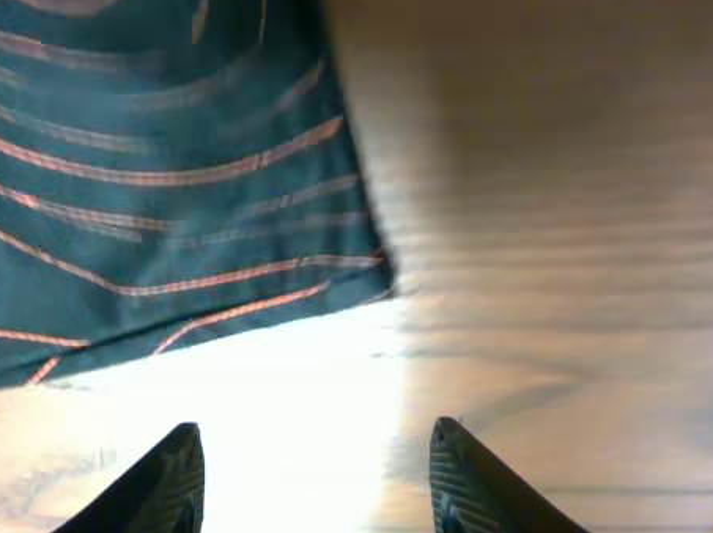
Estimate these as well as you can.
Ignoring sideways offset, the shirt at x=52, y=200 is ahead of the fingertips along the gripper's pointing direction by 4.1 centimeters.
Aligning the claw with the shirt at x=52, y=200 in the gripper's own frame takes 6.0 centimeters to the left and 3.8 centimeters up.
